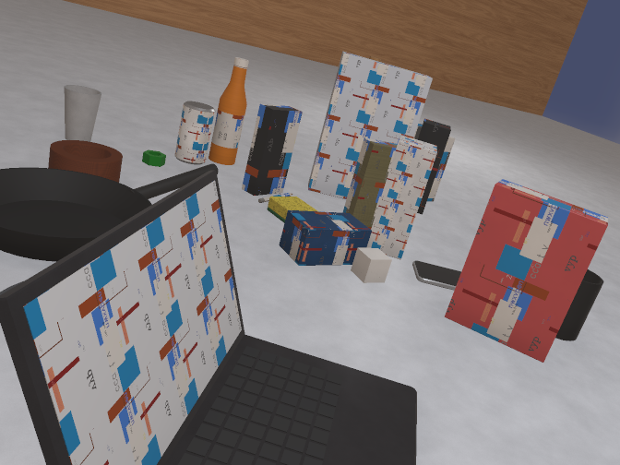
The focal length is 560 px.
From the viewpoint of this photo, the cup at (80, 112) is 1128 mm away.
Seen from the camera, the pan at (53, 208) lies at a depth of 845 mm.
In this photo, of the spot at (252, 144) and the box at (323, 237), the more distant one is the spot at (252, 144).
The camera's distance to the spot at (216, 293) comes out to 569 mm.
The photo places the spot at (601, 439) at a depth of 637 mm.
